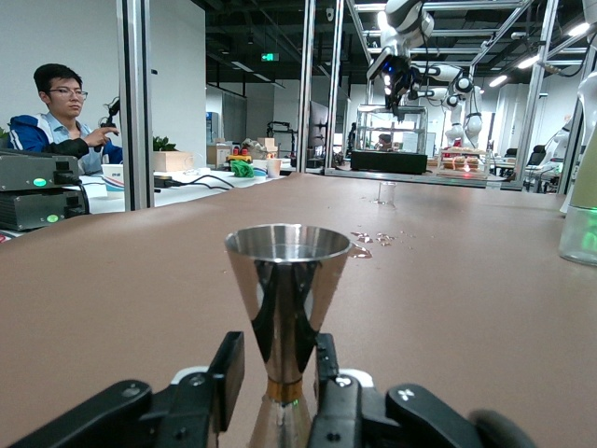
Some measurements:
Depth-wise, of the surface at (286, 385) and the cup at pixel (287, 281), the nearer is the cup at pixel (287, 281).
